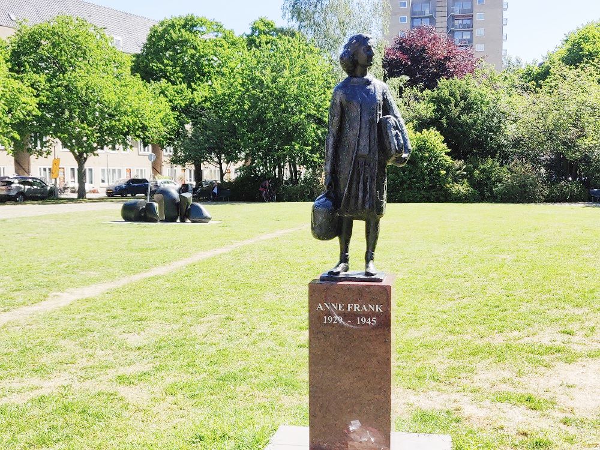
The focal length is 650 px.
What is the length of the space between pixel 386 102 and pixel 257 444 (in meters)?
2.98

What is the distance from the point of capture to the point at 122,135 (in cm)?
4400

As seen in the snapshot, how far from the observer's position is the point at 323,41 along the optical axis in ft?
141

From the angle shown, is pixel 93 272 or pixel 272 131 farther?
pixel 272 131

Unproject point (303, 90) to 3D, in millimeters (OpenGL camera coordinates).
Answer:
(232, 8004, -38562)

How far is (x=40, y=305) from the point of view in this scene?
10023mm

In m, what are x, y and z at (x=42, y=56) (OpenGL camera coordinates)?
(-16.89, 11.09, -42.62)

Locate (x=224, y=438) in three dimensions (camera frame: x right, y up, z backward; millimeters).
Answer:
(-611, -1717, -5223)

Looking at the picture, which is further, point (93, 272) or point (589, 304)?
point (93, 272)

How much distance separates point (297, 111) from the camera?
38188mm

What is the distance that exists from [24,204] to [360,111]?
37.1m

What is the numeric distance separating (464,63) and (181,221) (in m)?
35.8

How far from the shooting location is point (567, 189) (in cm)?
3625

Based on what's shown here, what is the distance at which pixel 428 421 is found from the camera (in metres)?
5.56

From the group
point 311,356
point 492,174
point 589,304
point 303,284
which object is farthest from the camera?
point 492,174

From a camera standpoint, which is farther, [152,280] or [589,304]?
[152,280]

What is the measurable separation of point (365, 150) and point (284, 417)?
242cm

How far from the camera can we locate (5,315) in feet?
30.7

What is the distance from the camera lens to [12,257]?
585 inches

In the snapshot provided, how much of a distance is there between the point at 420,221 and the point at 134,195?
3678cm

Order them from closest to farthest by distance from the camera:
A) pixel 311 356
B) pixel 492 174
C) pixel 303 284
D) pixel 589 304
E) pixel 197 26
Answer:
pixel 311 356
pixel 589 304
pixel 303 284
pixel 492 174
pixel 197 26

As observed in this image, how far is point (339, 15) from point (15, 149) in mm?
23704

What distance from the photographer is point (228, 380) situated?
6531 millimetres
